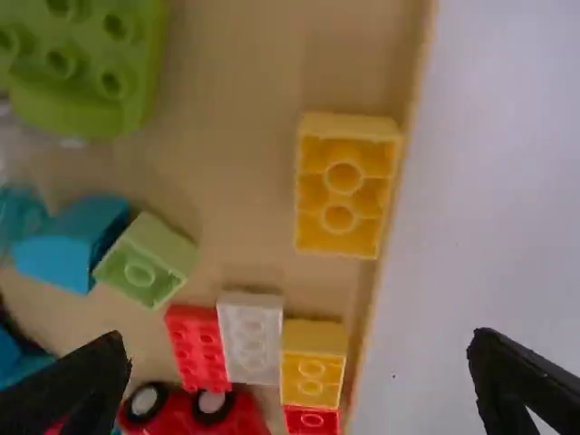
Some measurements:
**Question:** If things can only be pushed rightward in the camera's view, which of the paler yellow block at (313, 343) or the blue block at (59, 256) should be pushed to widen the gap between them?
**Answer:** the paler yellow block

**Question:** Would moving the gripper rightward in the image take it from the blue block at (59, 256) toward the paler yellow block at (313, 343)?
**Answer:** yes

